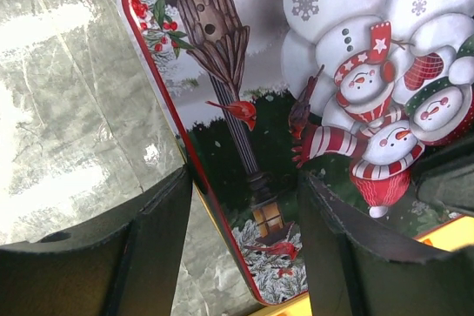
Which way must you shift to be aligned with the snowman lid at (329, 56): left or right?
For the snowman lid at (329, 56), it's right.

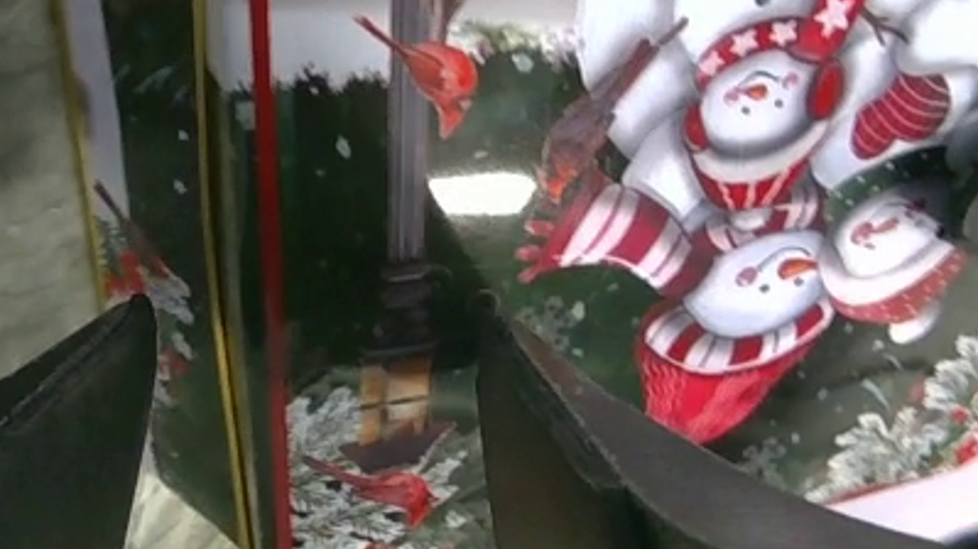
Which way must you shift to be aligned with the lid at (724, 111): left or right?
For the lid at (724, 111), it's right.

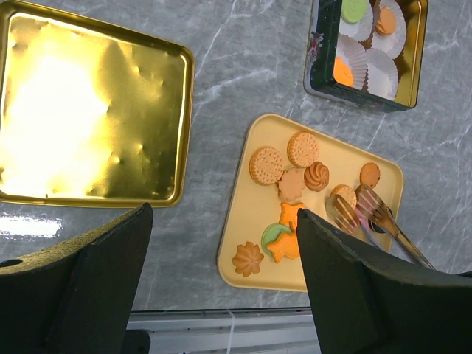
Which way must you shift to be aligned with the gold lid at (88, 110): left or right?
For the gold lid at (88, 110), it's left.

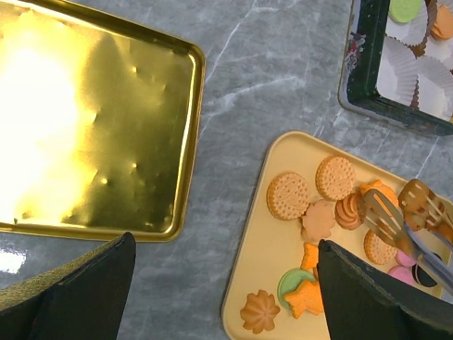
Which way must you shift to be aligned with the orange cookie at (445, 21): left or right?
For the orange cookie at (445, 21), it's right.

